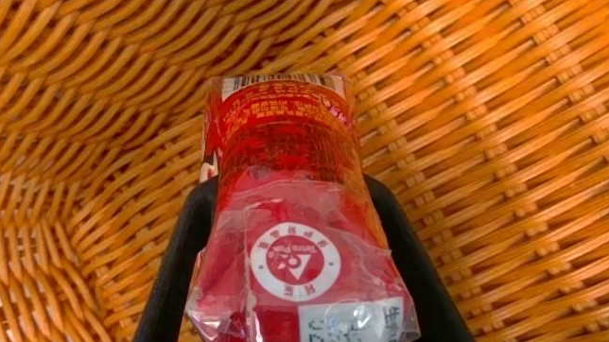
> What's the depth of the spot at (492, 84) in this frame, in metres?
Around 0.189 m
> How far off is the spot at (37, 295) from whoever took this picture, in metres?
Around 0.215 m
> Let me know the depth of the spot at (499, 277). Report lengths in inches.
Around 7.3 in
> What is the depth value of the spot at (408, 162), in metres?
Around 0.197 m
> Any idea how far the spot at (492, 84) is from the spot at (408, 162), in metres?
Around 0.033 m
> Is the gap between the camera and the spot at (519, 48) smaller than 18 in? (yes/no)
Yes
